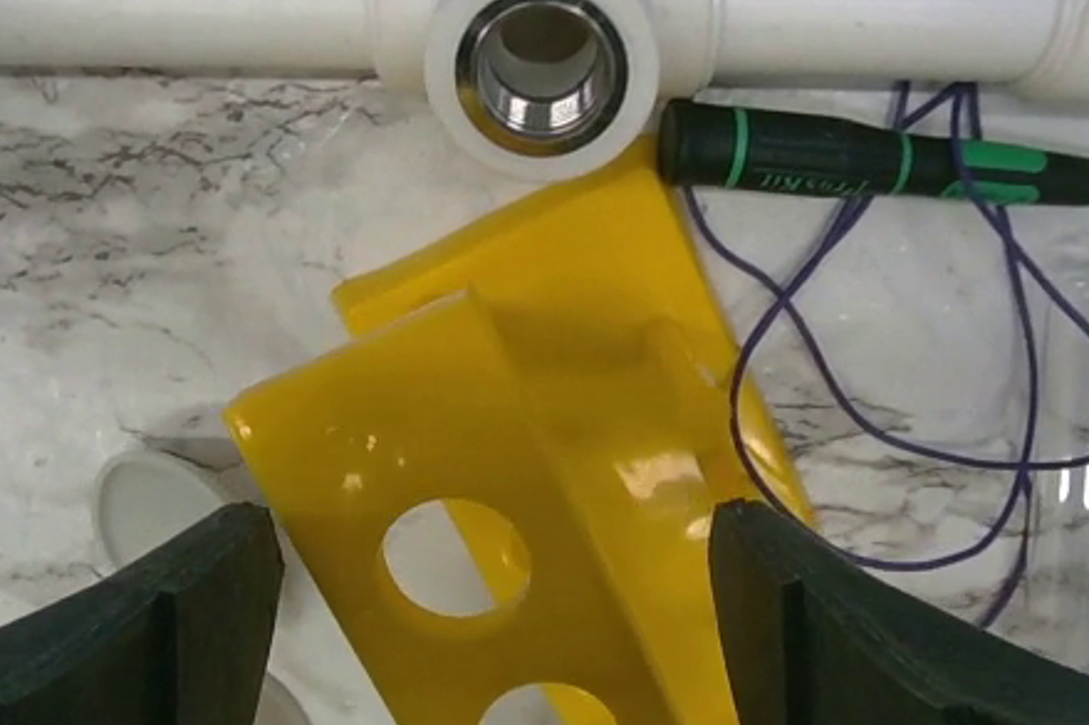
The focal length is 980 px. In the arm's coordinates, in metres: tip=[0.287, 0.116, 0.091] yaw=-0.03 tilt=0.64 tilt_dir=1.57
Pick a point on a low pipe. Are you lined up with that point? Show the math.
Low pipe: pixel (540, 28)
Spot straight below the gripper: (514, 399)
Error right in the image ≈ 0.008 m
Error up in the image ≈ 0.074 m
Image right, in the arm's axes = (cos(yaw), sin(yaw)) = (cos(-0.03), sin(-0.03)) = (1.000, -0.030)
Image up, in the arm's axes = (-sin(yaw), cos(yaw)) = (0.030, 1.000)
Move = error right · image right + error up · image up = 0.008 · (1.000, -0.030) + 0.074 · (0.030, 1.000) = (0.010, 0.074) m
Target = tip + move = (0.287, 0.116) + (0.010, 0.074) = (0.297, 0.190) m
Distance to move = √(0.010² + 0.074²) = 0.075 m
Lined up (within 0.02 m)? 0.075 ≥ 0.02, so no
